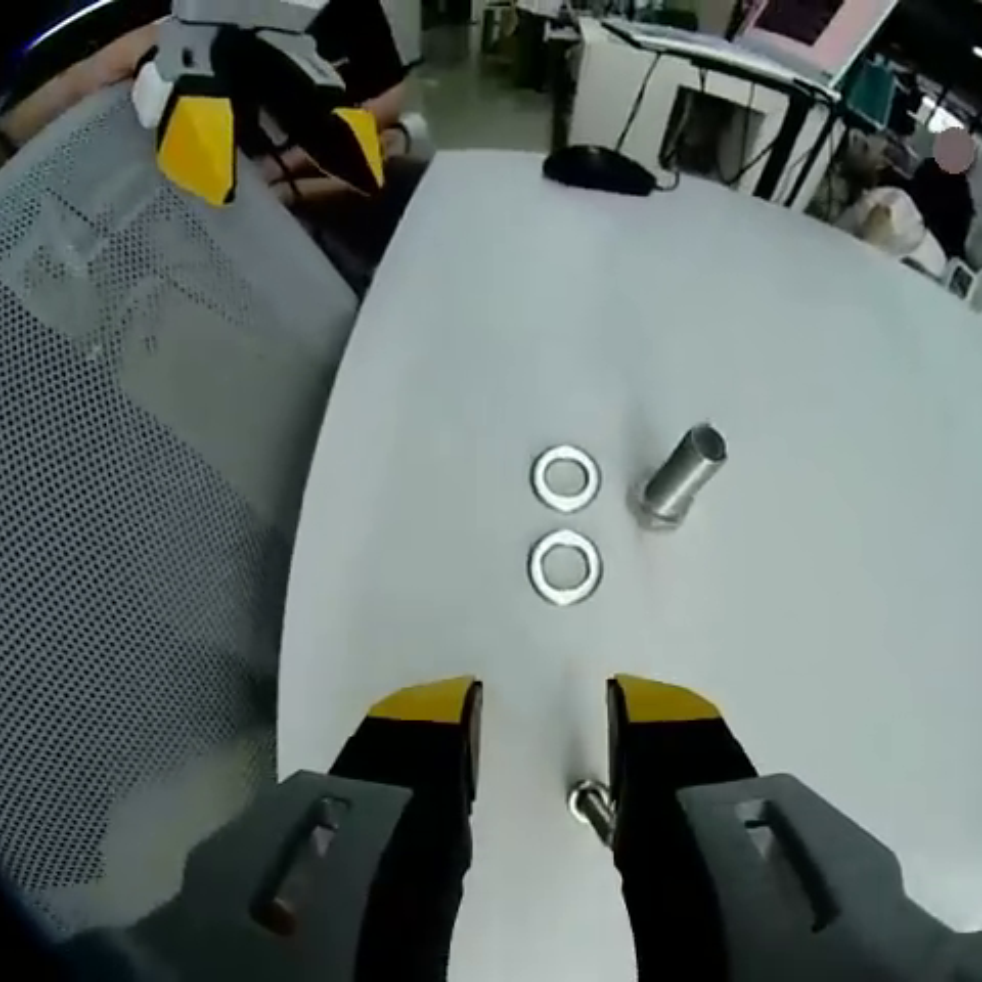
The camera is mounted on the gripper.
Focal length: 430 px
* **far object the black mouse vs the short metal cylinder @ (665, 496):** the black mouse
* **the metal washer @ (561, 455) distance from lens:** 0.227 meters
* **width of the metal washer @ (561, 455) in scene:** 0.034 meters
